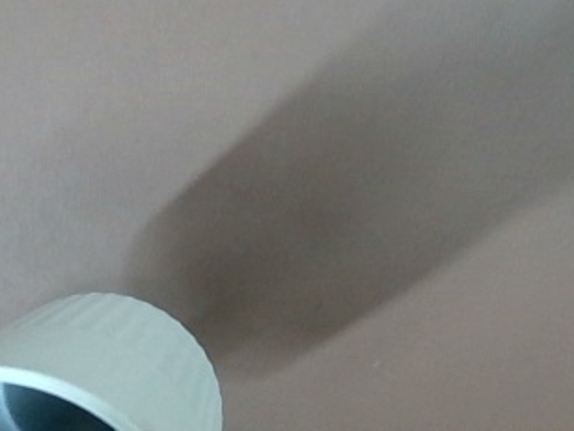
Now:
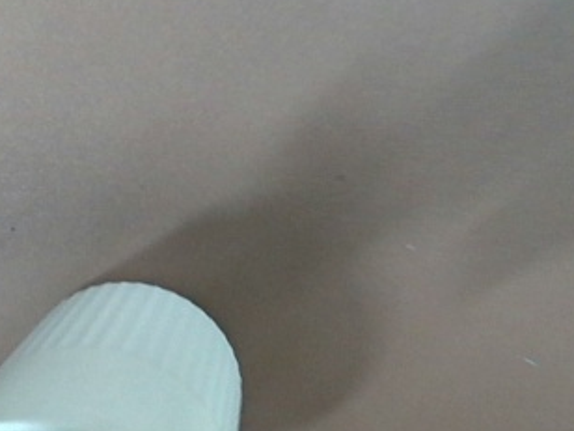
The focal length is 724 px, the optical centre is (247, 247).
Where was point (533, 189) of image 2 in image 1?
[474, 320]
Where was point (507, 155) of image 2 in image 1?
[453, 293]
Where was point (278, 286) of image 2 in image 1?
[262, 384]
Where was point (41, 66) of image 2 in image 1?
[75, 202]
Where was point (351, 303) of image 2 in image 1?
[322, 401]
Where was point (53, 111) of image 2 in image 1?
[83, 237]
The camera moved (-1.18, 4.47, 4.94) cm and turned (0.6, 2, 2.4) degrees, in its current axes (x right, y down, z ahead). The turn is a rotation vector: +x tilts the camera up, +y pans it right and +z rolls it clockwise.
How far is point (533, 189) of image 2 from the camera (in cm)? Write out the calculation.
In image 1: (474, 320)
Lens distortion: small
Without the rotation = (474, 320) rotated by (-0.6, -2, -2.4) degrees = (450, 318)
Parallax in y = 318 − 189 = 129 px
Pixels from centre = 318 − 247 = 71 px
Depth = (focal length × move down − pixels from centre × move ahead) ÷ parallax = (724 × 4.47 − 71 × 4.94) ÷ 129 = (3236.28 − 350.74) ÷ 129 = 2885.54 ÷ 129 = 22.4 cm
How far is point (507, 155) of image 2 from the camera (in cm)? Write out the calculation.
In image 1: (453, 293)
Lens distortion: small
Without the rotation = (453, 293) rotated by (-0.6, -2, -2.4) degrees = (428, 292)
Parallax in y = 292 − 155 = 137 px
Pixels from centre = 292 − 247 = 45 px
Depth = (focal length × move down − pixels from centre × move ahead) ÷ parallax = (724 × 4.47 − 45 × 4.94) ÷ 137 = (3236.28 − 222.3) ÷ 137 = 3013.98 ÷ 137 = 22.0 cm
